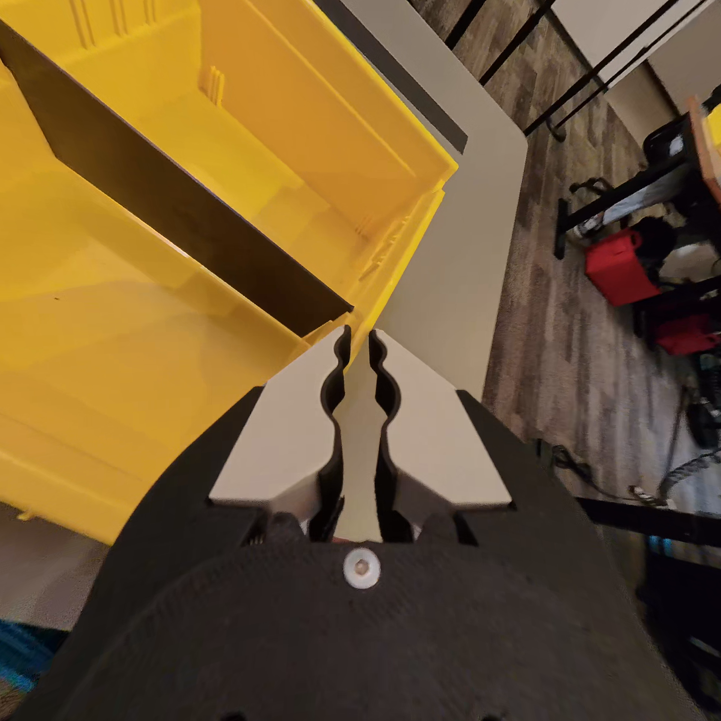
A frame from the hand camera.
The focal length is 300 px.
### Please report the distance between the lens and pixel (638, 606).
Approximately 1.61 meters

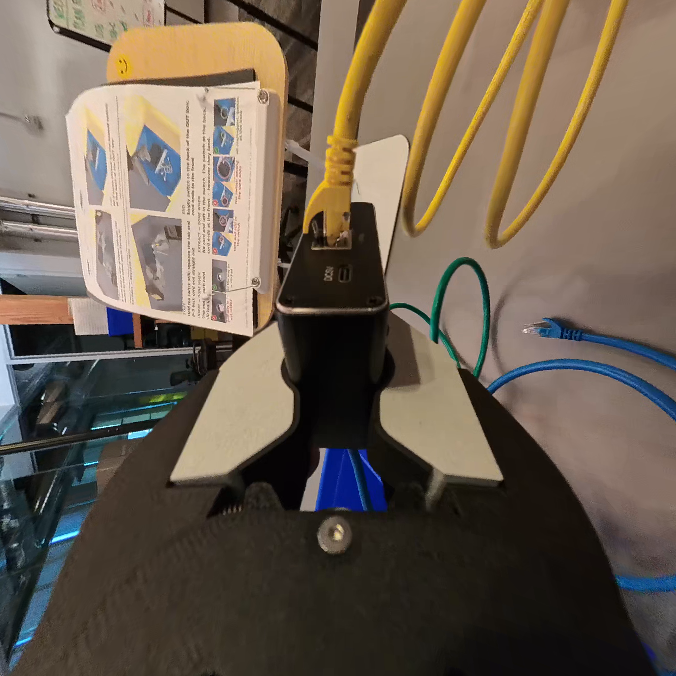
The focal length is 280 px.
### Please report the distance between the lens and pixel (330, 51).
Approximately 0.51 meters

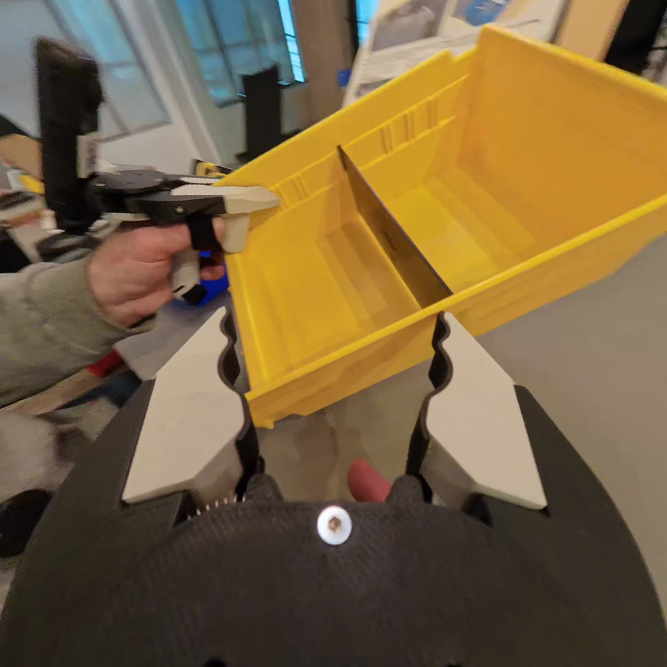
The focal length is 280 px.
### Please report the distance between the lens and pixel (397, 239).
Approximately 0.21 meters

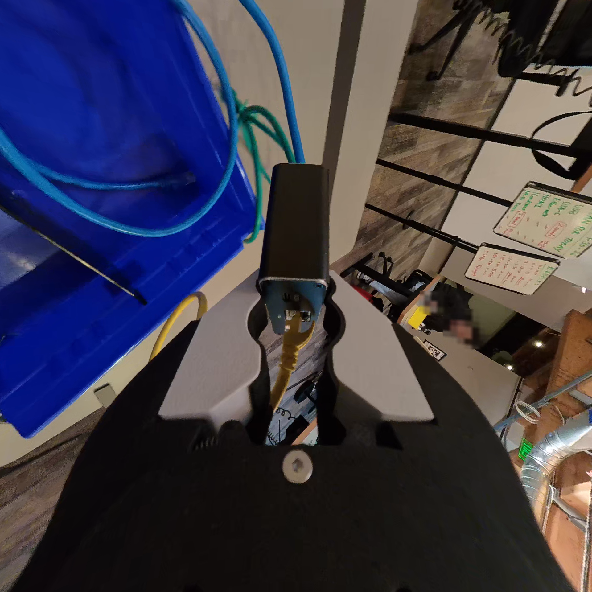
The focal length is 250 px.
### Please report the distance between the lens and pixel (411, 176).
Approximately 2.50 meters

